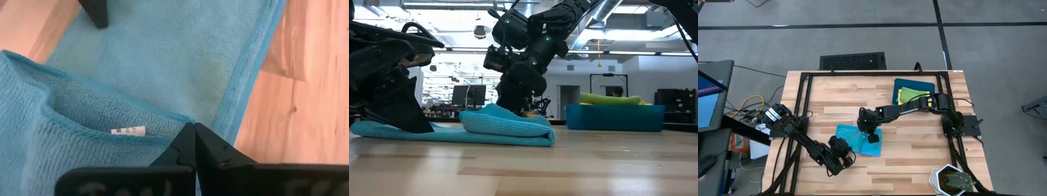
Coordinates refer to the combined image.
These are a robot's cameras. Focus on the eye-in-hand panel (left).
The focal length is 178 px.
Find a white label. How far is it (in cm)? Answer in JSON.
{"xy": [128, 130], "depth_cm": 12.2}
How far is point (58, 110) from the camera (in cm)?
12.7
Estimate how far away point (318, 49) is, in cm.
14.2
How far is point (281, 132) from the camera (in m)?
0.126
